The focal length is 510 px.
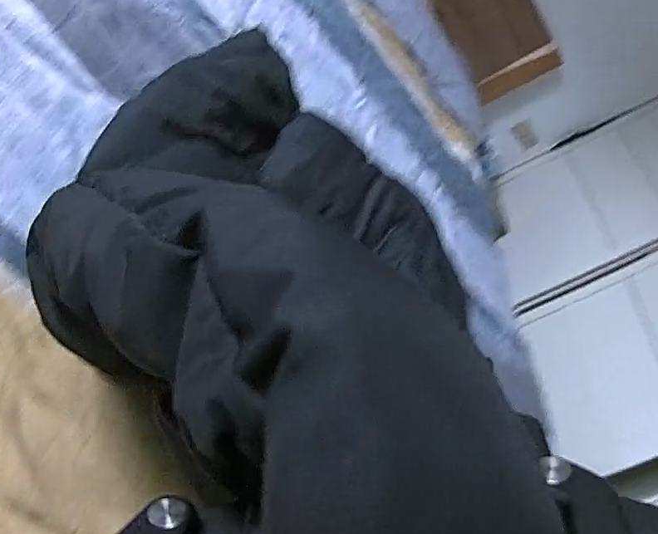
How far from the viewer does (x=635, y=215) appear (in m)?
1.915

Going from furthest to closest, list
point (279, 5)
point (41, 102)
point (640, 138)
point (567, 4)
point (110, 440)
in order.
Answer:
point (640, 138)
point (567, 4)
point (279, 5)
point (41, 102)
point (110, 440)

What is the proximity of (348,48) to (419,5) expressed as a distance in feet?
2.484

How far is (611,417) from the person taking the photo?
1.576 metres

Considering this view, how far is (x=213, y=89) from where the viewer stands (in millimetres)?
389

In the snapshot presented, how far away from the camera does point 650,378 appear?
1.545 metres

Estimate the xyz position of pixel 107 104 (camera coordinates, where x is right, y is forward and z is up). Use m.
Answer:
(-0.192, 0.388, 0.130)

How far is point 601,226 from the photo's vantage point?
2.010m

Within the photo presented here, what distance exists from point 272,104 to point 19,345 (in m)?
0.284

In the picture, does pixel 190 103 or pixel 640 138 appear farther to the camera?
pixel 640 138

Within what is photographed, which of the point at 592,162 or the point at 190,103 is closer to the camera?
the point at 190,103

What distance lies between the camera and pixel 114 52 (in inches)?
16.27

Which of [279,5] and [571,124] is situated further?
[571,124]

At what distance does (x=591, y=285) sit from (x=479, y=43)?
3.689 ft

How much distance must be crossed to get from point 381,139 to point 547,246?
1.488 meters

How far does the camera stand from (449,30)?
1893 millimetres

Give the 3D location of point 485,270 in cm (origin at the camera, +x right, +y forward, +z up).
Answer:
(38.3, 122.1, -1.0)

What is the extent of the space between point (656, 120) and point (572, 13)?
0.721 m

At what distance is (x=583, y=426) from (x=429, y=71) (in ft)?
4.557

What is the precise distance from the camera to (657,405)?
57.96 inches

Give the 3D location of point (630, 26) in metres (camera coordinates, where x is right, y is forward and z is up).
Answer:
(1.316, 1.835, 1.101)

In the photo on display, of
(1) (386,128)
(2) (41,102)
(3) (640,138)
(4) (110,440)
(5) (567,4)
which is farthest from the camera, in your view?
(3) (640,138)

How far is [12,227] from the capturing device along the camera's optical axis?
27.5cm
